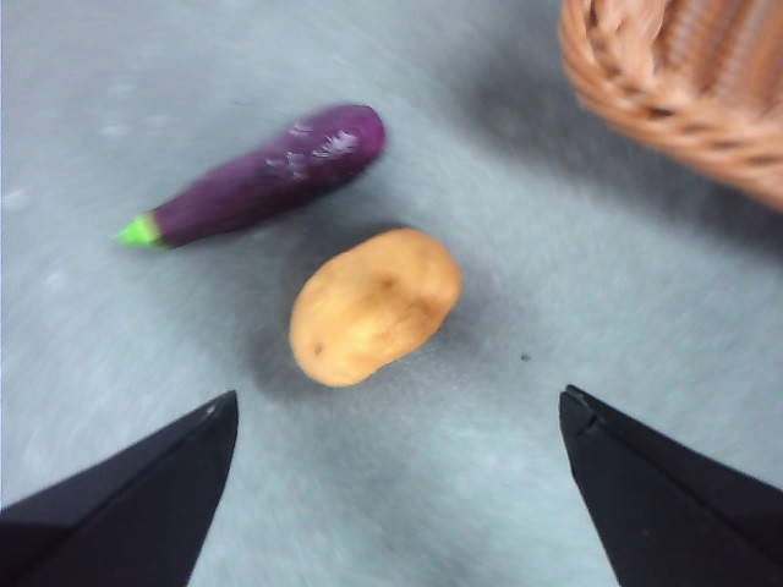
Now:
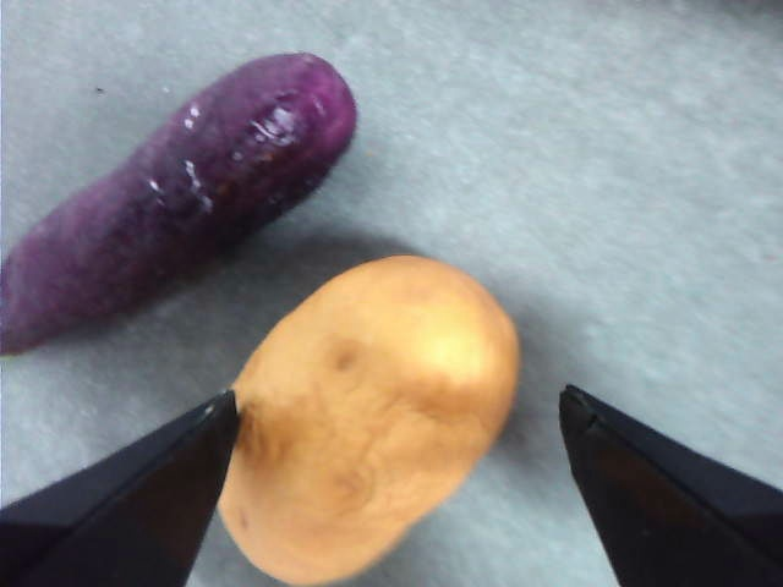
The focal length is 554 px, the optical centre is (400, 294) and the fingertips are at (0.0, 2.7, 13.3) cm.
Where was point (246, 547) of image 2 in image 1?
[310, 363]
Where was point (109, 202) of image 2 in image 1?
[244, 167]
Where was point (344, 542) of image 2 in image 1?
[368, 364]
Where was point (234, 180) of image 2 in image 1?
[313, 166]
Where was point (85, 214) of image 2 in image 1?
[229, 171]
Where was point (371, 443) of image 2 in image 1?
[398, 321]
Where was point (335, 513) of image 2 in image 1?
[373, 350]
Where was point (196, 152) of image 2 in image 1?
[295, 147]
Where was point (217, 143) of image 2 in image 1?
[308, 145]
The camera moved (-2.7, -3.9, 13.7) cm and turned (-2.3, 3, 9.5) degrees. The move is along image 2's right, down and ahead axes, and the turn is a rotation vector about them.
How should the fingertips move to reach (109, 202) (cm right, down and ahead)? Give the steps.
Same point in image 1: (244, 167)
Lens distortion: small
With the camera's turn undone = (244, 167) rotated by (2.3, -3, -9.5) degrees = (189, 172)
Disparity in x = 189 - 109 = 80 px
Pixels from centre = 189 - 400 = -211 px
Depth = (focal length · move right - pixels from centre · move ahead) / disparity = (554 · (-2.7) - (-211) · 13.7) / 80 = (-1495.8 - (-2890.7)) / 80 = 1394.9 / 80 = 17.4 cm
Right of the camera = (x - centre x) · depth / focal length = (109 - 400) · 17.4 / 554 = -9.1 cm
Down from the camera = (y - centre y) · depth / focal length = (202 - 294) · 17.4 / 554 = -2.9 cm
From the fingertips = (right, down, depth) - fingertips = (-9.1, -2.9, 17.4) - (0.0, 2.7, 13.3) = (-9.1, -5.6, 4.1) cm
If I closed now, would that point be between the fingertips? no
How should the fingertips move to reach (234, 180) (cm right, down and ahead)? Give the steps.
Same point in image 1: (313, 166)
Lens distortion: small
With the camera's turn undone = (313, 166) rotated by (2.3, -3, -9.5) degrees = (260, 160)
Disparity in x = 260 - 234 = 26 px
Pixels from centre = 260 - 400 = -140 px
Depth = (focal length · move right - pixels from centre · move ahead) / disparity = (554 · (-2.7) - (-140) · 13.7) / 26 = (-1495.8 - (-1918)) / 26 = 422.2 / 26 = 16.2 cm
Right of the camera = (x - centre x) · depth / focal length = (234 - 400) · 16.2 / 554 = -4.9 cm
Down from the camera = (y - centre y) · depth / focal length = (180 - 294) · 16.2 / 554 = -3.3 cm
From the fingertips = (right, down, depth) - fingertips = (-4.9, -3.3, 16.2) - (0.0, 2.7, 13.3) = (-4.9, -6.0, 2.9) cm
If I closed now, would that point be between the fingertips? no
